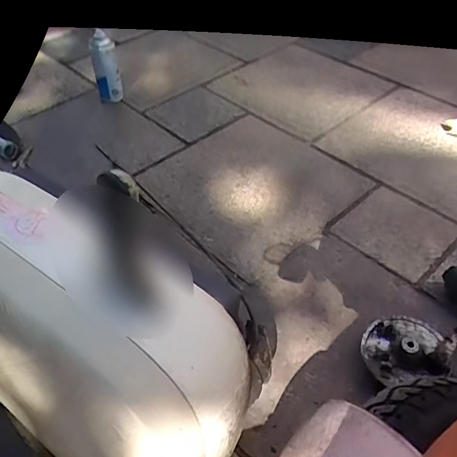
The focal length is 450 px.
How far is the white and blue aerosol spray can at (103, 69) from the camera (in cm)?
119.5
